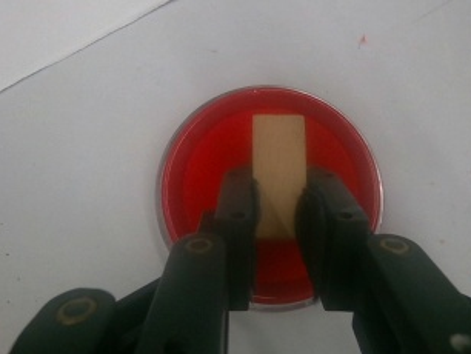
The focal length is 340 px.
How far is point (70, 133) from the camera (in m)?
0.129
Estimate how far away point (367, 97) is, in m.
0.140
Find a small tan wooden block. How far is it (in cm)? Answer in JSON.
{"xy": [279, 165], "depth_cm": 9.3}
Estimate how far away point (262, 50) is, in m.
0.141
